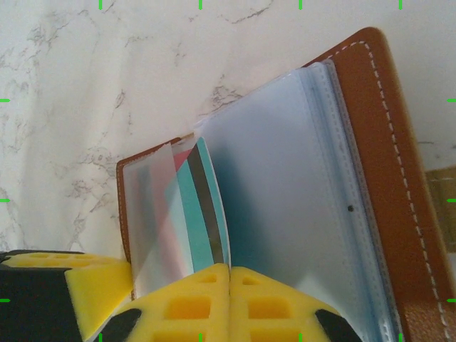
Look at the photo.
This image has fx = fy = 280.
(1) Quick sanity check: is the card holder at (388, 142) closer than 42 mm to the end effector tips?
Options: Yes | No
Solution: No
